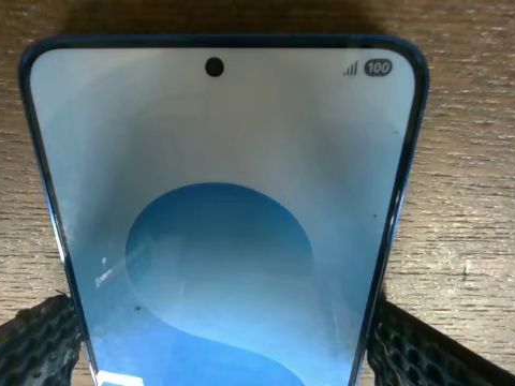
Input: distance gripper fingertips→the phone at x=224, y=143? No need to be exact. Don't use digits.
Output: Five centimetres
